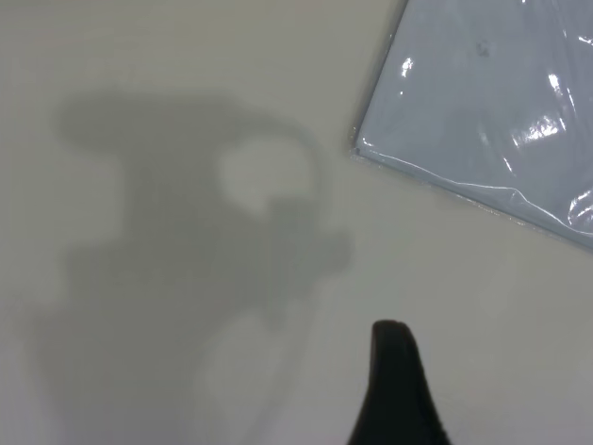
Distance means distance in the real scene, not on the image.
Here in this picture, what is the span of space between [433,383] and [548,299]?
93mm

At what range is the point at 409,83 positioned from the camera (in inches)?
13.60

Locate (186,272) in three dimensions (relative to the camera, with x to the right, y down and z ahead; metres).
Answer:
(-0.063, 0.029, 0.329)

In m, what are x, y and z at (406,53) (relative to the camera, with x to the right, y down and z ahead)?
(0.065, -0.100, 0.343)

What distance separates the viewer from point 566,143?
0.37 meters

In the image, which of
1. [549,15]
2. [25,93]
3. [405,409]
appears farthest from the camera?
[549,15]

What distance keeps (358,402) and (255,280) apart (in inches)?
3.99

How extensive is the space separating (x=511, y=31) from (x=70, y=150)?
0.27m

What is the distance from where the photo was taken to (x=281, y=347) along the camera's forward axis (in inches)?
13.55

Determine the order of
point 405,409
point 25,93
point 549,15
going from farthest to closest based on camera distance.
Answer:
point 549,15 → point 25,93 → point 405,409

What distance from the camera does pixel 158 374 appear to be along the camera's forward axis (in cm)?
33.1

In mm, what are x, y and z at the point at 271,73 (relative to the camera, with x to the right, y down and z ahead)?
(-14, -85, 330)

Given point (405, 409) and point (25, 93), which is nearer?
point (405, 409)

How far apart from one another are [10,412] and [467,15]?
0.34 metres

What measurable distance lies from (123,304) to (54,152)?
0.294 ft

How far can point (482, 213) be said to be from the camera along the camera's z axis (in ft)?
1.19

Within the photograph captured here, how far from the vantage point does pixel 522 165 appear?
363 millimetres

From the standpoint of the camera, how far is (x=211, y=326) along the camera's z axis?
1.098 feet

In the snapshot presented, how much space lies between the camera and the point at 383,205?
0.35m

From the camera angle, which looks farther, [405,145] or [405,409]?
[405,145]

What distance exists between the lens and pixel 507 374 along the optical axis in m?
0.37

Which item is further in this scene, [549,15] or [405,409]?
[549,15]

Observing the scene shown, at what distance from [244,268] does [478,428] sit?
0.19 m
